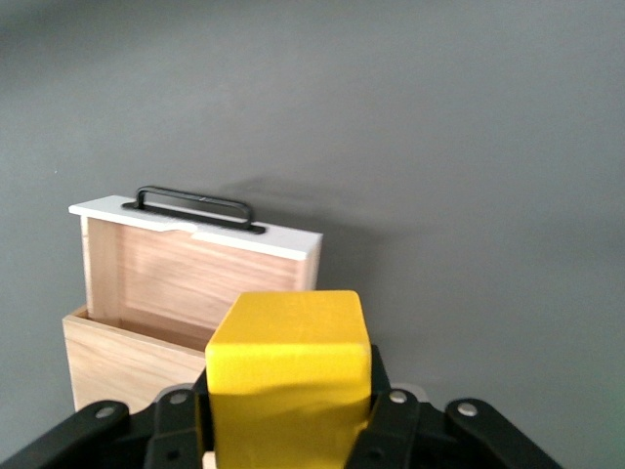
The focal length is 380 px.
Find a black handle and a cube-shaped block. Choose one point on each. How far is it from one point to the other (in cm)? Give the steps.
Black handle: at (244, 227), depth ≈ 46.9 cm
Cube-shaped block: at (289, 354), depth ≈ 10.9 cm
Offset in the image plane ≈ 9.2 cm
Depth offset = 46.9 − 10.9 = 36.0 cm
Total distance = √(offset in the image plane² + depth offset²) = √(9.2² + 36.0²) = 37.2 cm
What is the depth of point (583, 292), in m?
0.55
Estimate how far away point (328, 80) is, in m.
0.53
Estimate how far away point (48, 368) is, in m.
0.87
